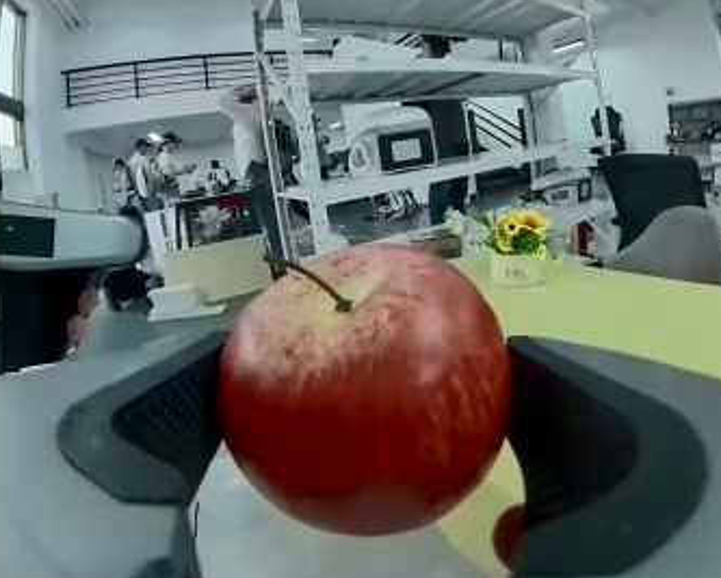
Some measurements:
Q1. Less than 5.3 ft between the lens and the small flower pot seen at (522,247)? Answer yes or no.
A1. yes

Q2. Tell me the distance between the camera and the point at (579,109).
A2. 14.4 ft

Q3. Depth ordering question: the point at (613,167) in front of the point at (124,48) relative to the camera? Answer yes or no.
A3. yes

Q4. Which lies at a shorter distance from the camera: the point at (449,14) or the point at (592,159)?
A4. the point at (449,14)

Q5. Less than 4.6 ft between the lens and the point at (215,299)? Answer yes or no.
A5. no

